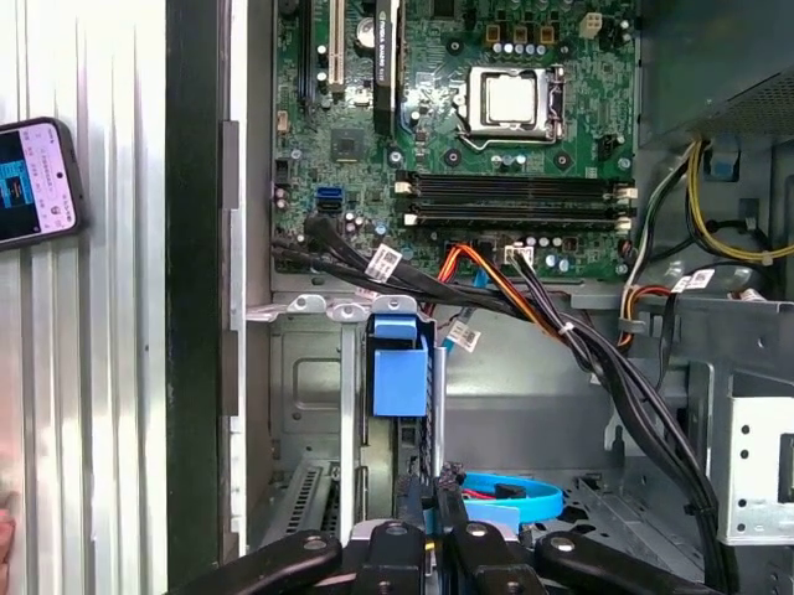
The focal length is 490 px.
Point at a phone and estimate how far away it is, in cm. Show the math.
Pixel: (31, 180)
Opposite edges: (23, 120), (45, 238)
Size in pixels = sqrt((45 - 23)^2 + (238 - 120)^2) = 120 px
True size ≈ 7.9 cm
Distance from the camera = focal length * true size / size in pixels = 490 * 7.9 / 120 = 32.3 cm
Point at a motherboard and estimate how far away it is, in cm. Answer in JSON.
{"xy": [496, 138], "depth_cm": 33.0}
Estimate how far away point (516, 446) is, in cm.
35.5
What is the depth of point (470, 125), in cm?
32.5
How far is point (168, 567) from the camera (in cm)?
17.5
